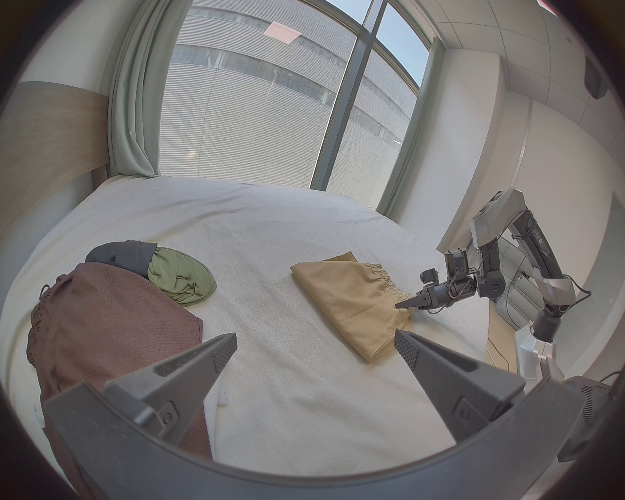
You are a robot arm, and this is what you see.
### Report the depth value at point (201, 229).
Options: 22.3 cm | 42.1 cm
42.1 cm

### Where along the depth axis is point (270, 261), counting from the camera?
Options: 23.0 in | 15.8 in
15.8 in

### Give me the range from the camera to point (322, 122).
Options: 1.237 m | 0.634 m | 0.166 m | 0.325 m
1.237 m

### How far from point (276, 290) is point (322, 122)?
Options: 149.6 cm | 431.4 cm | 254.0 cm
149.6 cm

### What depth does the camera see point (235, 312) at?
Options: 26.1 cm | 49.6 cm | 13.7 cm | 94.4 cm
26.1 cm

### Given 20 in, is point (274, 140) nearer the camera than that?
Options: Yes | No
No

